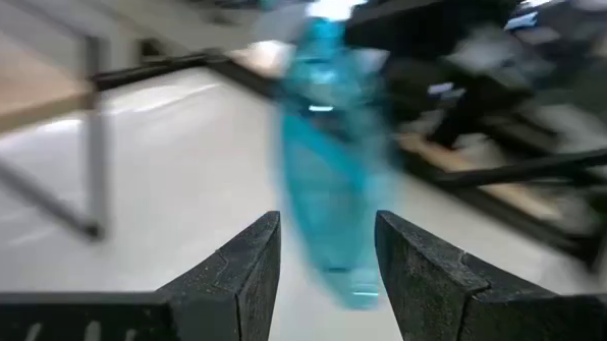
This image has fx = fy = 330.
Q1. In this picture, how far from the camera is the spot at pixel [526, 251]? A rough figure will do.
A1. About 53cm.

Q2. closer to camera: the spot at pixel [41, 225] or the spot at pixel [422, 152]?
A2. The spot at pixel [41, 225].

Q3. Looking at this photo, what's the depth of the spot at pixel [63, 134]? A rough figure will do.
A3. About 38cm.

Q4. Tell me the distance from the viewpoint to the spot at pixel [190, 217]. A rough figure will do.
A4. About 35cm.

